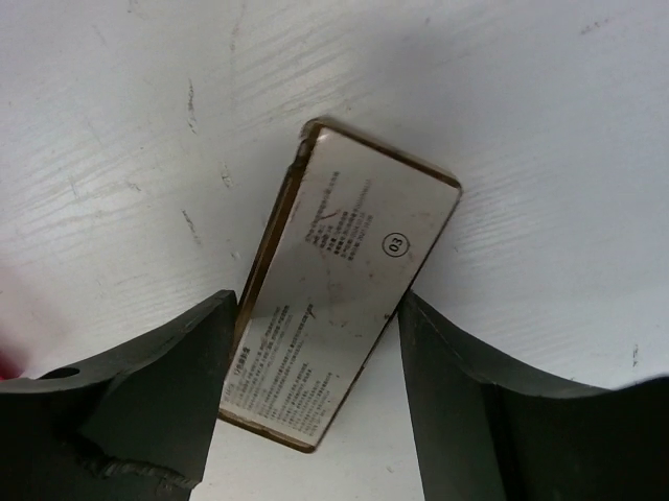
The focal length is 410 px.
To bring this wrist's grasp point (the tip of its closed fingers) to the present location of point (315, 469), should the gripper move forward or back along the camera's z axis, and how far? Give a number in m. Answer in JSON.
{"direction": "forward", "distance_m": 0.044}

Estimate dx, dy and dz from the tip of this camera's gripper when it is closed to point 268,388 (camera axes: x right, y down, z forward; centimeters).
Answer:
(-2.0, 3.5, 1.1)

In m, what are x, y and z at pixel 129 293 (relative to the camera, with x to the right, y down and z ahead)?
(-0.083, 0.015, 0.163)

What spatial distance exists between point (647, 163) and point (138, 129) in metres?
0.162

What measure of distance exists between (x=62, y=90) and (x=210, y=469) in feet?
0.579

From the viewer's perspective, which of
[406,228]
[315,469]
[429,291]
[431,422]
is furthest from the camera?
[315,469]

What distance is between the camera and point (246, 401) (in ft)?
0.538

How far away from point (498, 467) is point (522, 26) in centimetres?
11.2

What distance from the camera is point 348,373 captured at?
6.04 inches

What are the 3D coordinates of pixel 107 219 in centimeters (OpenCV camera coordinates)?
(-8.5, -1.4, 15.1)

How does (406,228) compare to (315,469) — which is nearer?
(406,228)

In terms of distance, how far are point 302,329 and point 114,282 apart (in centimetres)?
7.9

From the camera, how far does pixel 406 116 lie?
0.410 feet

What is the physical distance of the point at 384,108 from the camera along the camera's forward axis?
0.409 feet

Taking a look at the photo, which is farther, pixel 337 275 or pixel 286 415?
pixel 286 415

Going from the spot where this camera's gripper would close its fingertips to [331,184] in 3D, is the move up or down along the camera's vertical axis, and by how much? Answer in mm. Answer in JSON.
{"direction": "up", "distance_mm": 39}

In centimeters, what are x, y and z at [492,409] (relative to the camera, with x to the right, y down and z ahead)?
(2.5, 2.5, 6.5)

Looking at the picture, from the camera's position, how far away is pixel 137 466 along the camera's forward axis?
0.076 metres

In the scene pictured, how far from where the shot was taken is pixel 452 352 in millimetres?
91

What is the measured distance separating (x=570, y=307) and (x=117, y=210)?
0.549 ft

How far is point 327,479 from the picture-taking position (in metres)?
0.195

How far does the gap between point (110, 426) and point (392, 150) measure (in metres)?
0.103

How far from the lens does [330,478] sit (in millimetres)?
195

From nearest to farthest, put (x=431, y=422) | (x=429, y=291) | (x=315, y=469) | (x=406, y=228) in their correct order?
(x=431, y=422) → (x=406, y=228) → (x=429, y=291) → (x=315, y=469)

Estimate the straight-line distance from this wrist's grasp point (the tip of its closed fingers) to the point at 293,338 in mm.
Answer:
16

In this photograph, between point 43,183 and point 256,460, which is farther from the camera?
point 256,460

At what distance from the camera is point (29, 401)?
0.049 metres
